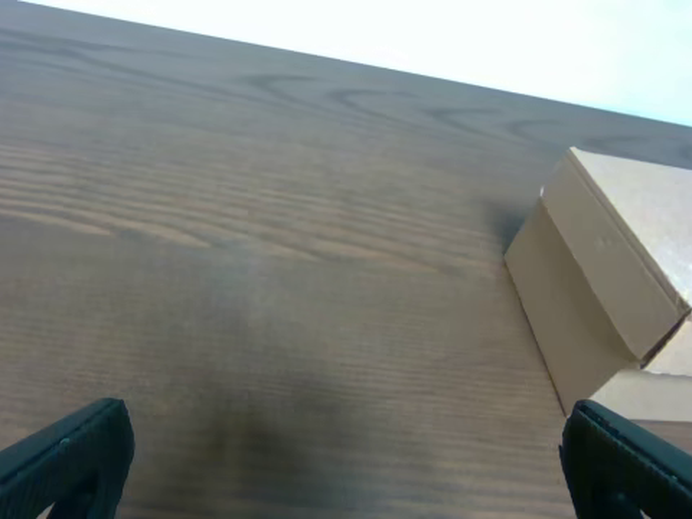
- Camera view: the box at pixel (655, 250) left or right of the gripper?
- Right.
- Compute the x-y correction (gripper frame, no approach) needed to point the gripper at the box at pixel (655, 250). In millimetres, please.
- Right: 151 mm; down: 22 mm.
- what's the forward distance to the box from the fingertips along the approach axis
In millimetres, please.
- Roughly 134 mm.
